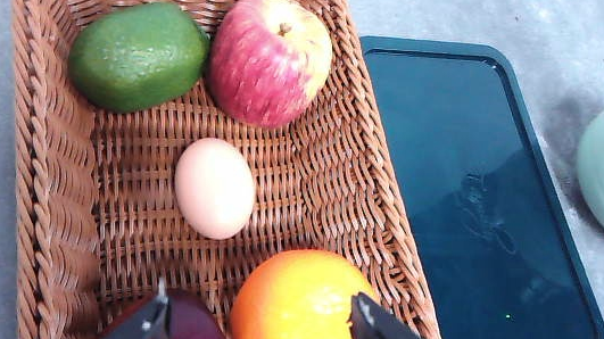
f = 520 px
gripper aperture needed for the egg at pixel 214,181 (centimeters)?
Roughly 4.3 cm.
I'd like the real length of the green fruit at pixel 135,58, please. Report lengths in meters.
Roughly 0.079 m.
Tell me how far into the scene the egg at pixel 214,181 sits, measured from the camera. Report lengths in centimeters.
Roughly 27.7 cm.
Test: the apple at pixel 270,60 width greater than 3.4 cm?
Yes.
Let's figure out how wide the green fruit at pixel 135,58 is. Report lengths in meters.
Roughly 0.053 m.
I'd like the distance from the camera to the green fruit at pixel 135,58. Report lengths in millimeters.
Roughly 273 mm.
